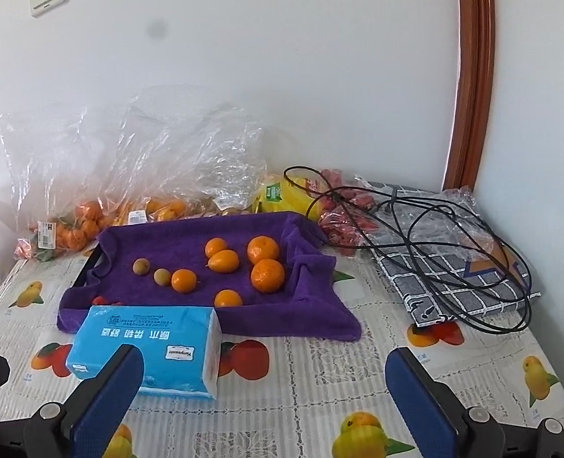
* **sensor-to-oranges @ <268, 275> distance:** 0.37 metres.
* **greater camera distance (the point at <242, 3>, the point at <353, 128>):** The point at <353, 128>.
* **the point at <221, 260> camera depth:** 0.41 metres.
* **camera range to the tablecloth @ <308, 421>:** 0.25 metres.
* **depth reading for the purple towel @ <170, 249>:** 0.48 metres.
